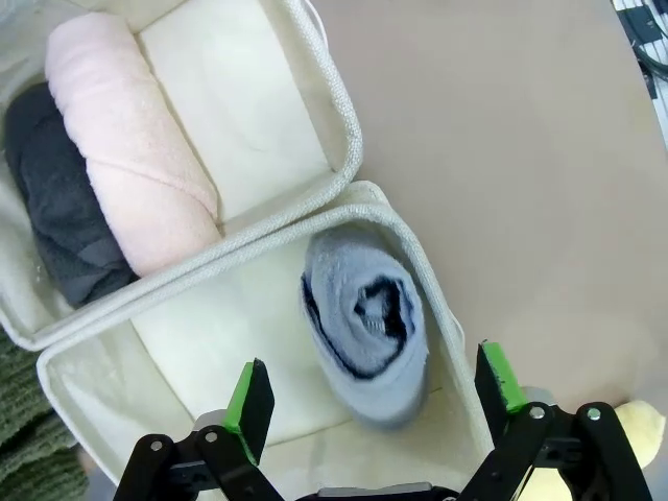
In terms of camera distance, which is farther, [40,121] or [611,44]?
[611,44]

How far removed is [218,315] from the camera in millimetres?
303

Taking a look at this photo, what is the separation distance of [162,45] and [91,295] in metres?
0.209

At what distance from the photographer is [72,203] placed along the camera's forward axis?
0.228 metres

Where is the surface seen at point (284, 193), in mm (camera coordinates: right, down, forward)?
(-33, -51, 294)

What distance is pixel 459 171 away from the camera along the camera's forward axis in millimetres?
312

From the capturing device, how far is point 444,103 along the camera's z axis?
0.298 m

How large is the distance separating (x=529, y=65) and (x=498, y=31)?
0.148 feet

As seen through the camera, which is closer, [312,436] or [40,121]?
[40,121]

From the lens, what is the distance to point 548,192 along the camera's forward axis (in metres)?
0.327

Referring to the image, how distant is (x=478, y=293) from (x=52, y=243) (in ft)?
1.219

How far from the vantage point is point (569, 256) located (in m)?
0.346

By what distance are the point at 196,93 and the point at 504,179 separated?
0.278 m

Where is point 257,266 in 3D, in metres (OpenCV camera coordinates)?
(-0.055, 0.006, 0.300)

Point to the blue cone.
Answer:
(367, 327)

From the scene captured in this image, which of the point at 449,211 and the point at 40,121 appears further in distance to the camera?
the point at 449,211

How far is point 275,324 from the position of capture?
0.311 metres

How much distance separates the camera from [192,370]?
310mm
